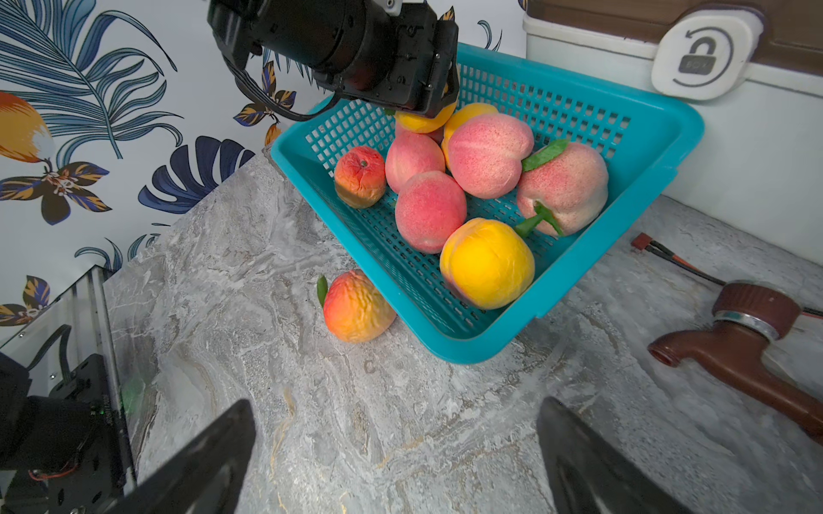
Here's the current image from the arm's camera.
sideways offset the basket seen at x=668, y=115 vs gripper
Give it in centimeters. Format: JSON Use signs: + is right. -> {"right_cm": 20.5}
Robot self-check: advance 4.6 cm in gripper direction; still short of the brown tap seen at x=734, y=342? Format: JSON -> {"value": true}
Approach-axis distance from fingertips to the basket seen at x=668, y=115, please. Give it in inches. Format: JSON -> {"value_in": 7.1}
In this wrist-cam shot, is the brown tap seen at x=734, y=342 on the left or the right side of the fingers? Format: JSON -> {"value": "right"}
